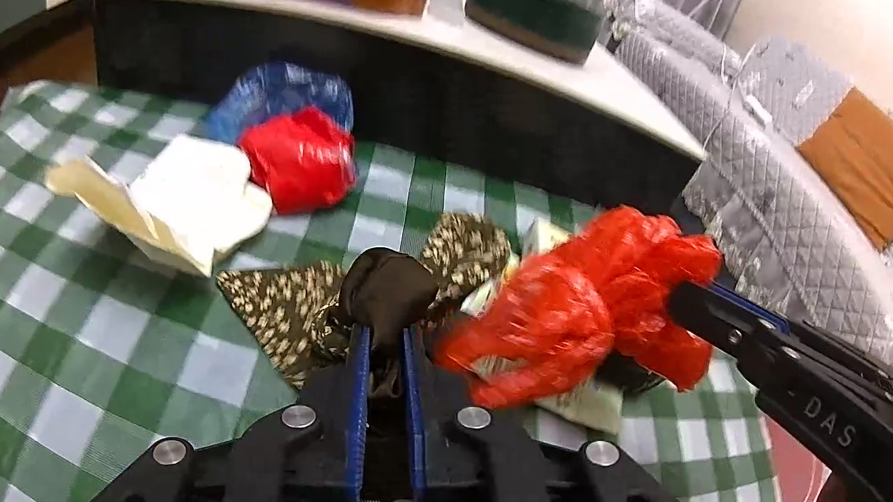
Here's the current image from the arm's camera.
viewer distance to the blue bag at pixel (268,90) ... 0.270 meters
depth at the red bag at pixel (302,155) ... 0.254 meters
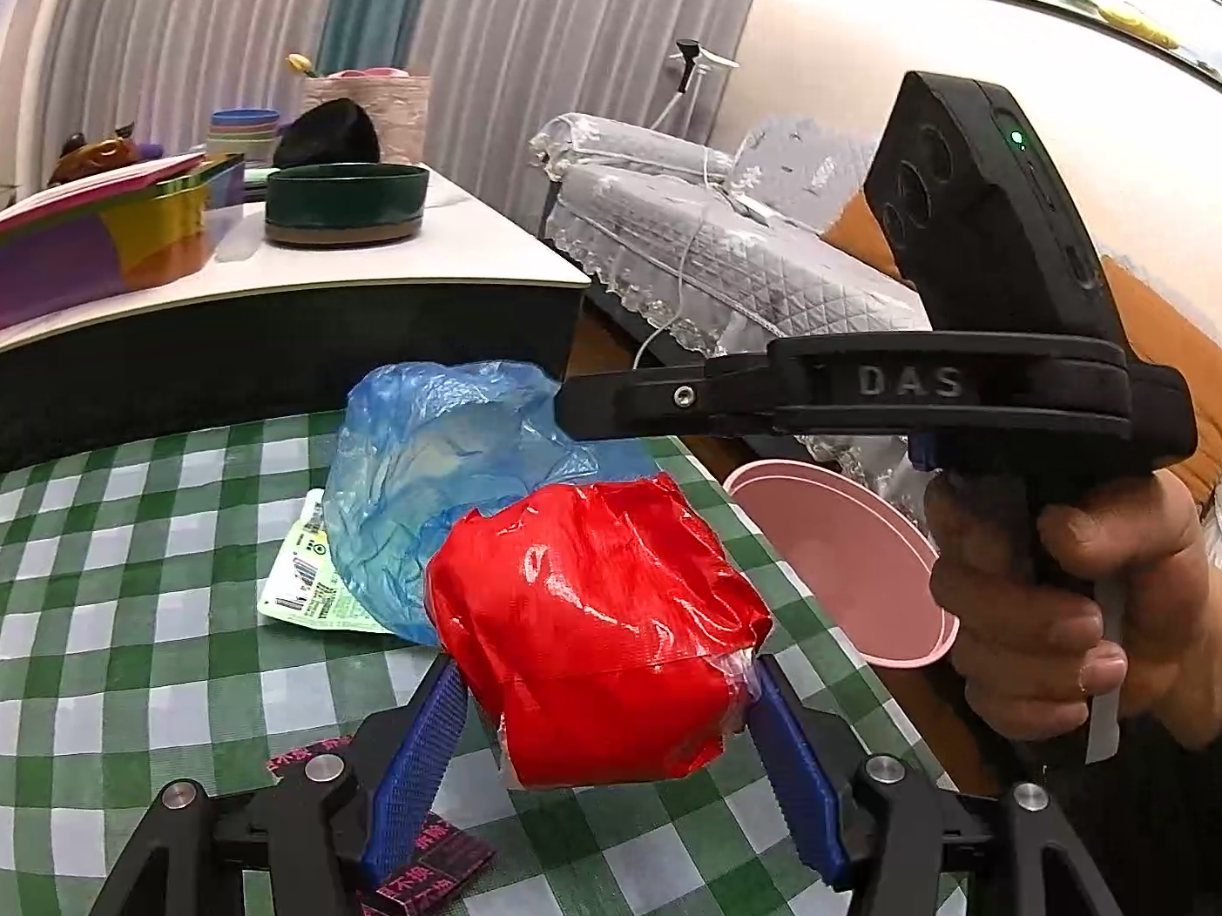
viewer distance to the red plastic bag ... 0.104 meters
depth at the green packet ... 0.223 meters
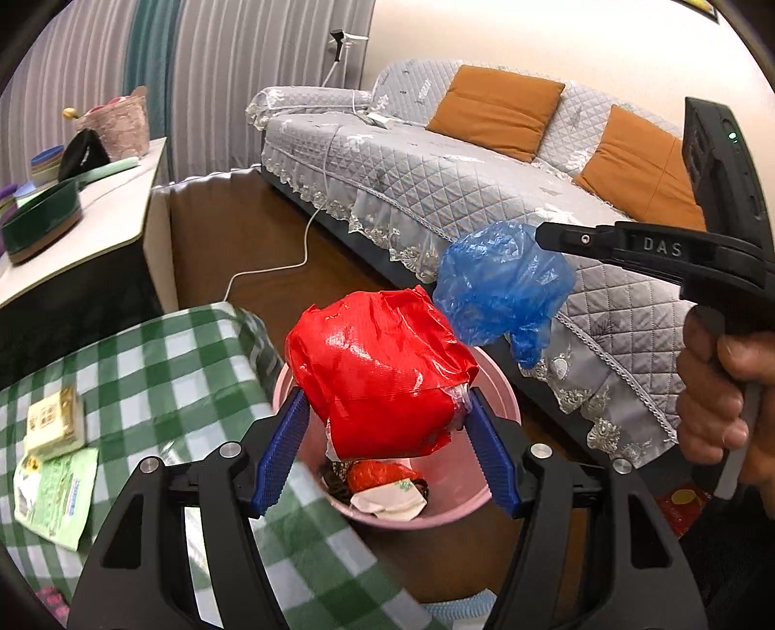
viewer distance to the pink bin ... 0.373 meters
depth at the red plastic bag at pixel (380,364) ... 0.103 meters
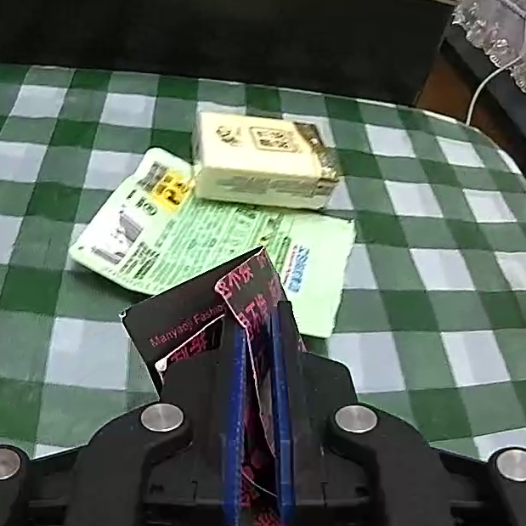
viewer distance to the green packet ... 0.244 meters
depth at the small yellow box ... 0.266 meters
